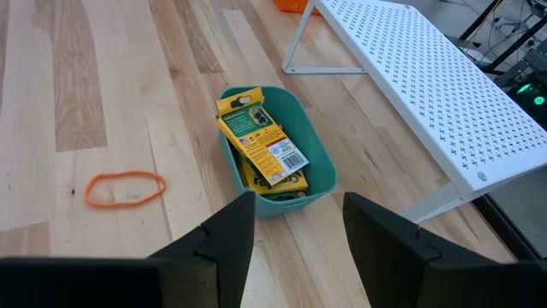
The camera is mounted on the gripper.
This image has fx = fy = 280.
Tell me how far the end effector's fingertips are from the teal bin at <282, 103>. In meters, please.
0.268 meters.
